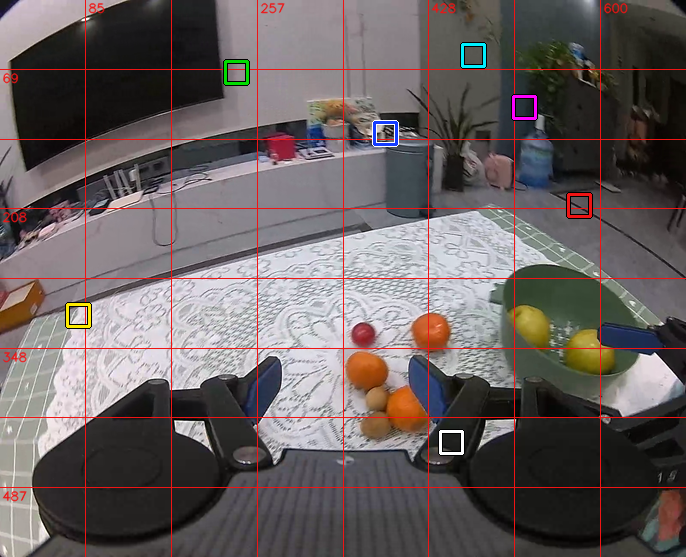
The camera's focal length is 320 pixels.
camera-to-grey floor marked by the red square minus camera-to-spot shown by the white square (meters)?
~1.79m.
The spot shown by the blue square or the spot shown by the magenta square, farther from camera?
The spot shown by the magenta square.
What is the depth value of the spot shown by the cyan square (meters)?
~1.67m.
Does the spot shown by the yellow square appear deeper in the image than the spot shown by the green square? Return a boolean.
False
